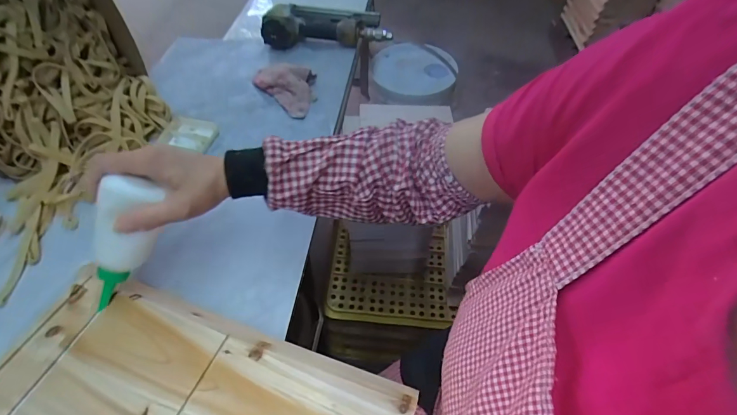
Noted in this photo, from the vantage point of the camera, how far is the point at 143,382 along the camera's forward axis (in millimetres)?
357

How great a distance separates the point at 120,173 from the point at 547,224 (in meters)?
0.370

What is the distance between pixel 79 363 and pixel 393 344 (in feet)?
2.287

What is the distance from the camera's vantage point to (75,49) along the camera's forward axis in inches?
22.84

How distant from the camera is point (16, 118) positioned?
1.711 ft

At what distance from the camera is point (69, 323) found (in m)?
0.408

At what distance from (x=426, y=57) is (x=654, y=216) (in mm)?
1207

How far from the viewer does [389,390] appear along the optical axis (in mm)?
363

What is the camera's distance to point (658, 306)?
17.1 centimetres

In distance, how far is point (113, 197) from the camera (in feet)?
1.130

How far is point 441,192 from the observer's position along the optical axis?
37.9 centimetres

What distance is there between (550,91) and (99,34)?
2.244 feet

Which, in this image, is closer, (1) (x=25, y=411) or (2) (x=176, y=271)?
(1) (x=25, y=411)

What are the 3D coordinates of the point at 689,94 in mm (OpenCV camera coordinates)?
(151, -53, 180)

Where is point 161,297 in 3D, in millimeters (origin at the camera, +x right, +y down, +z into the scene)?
(-242, 105, 429)

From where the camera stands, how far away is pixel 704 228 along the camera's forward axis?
0.164 m

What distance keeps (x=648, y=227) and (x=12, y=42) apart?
764 mm

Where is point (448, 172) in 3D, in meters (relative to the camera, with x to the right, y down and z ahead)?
(0.077, -0.033, 0.361)

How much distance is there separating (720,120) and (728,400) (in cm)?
11.7

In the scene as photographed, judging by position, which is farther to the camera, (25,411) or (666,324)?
(25,411)

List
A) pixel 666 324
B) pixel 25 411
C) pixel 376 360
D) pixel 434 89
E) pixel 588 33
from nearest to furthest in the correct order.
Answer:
1. pixel 666 324
2. pixel 25 411
3. pixel 376 360
4. pixel 434 89
5. pixel 588 33

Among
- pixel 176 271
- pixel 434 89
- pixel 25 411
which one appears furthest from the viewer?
pixel 434 89
